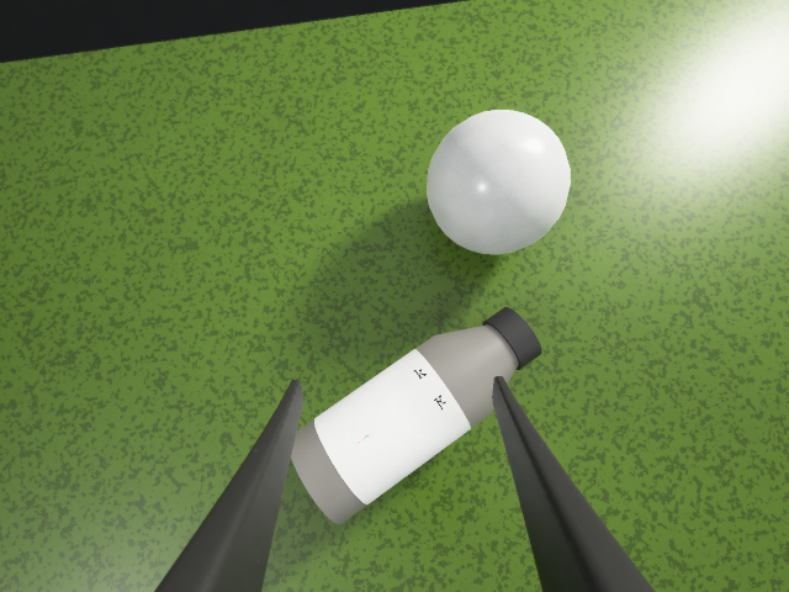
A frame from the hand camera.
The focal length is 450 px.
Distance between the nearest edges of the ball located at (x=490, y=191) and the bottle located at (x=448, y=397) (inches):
1.1
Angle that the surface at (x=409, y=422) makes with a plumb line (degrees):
81
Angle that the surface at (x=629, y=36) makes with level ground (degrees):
0
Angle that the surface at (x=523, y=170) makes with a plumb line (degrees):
68
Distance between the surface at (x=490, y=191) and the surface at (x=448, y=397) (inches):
3.7
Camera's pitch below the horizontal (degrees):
76
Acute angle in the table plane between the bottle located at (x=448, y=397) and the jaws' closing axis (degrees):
34
